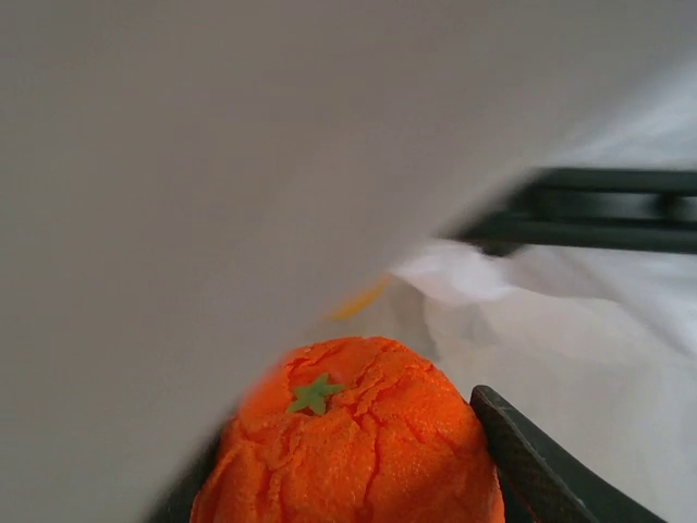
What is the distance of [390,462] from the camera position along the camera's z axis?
0.073 metres

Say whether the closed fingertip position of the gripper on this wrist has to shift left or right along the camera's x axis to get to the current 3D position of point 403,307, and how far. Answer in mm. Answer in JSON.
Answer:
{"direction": "right", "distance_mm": 31}

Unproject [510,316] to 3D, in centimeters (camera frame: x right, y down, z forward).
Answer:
(9.9, 3.2, 25.9)

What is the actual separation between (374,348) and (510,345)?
18.4 centimetres

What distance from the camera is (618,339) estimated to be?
26.6 cm

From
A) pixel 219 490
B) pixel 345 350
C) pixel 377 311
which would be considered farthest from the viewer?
pixel 377 311

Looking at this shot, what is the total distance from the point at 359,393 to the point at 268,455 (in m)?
0.020

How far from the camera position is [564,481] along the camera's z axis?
57mm

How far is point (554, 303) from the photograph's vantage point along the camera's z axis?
0.885 ft

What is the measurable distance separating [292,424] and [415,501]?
25 mm

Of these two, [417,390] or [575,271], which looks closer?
[417,390]

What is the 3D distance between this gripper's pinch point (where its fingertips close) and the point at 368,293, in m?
0.151

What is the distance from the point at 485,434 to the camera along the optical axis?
3.22 inches

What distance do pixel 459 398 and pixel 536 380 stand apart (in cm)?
18.5

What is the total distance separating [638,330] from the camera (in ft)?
0.893

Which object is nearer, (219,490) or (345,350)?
(219,490)

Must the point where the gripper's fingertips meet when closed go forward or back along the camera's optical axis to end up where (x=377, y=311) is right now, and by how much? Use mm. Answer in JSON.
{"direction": "forward", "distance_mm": 148}

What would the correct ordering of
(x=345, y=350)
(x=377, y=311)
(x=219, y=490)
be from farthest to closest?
(x=377, y=311), (x=345, y=350), (x=219, y=490)

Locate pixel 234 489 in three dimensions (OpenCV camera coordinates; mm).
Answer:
(-18, 37, 69)

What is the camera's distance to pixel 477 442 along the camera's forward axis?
0.259ft

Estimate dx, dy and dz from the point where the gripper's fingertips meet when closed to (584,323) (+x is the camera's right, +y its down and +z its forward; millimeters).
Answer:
(148, 5, 172)

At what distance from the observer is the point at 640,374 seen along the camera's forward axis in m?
0.258

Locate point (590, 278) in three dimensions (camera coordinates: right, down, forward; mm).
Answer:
(164, 10, 284)

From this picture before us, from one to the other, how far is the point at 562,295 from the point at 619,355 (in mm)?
48

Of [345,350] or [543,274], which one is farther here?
[543,274]

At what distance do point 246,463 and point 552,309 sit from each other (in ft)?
0.802

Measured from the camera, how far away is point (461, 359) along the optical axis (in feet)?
0.790
